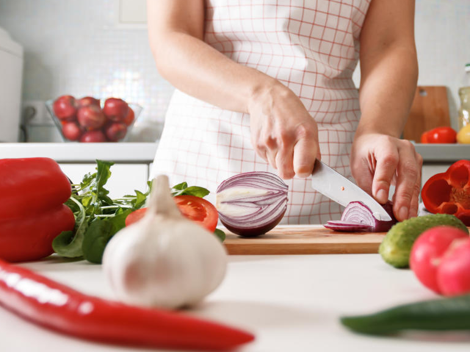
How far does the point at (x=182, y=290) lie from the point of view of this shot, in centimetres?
~46.6 centimetres
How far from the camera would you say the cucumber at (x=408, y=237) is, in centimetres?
~59.6 centimetres
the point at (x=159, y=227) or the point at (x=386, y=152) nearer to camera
The point at (x=159, y=227)
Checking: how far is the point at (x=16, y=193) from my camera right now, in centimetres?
~64.7 centimetres
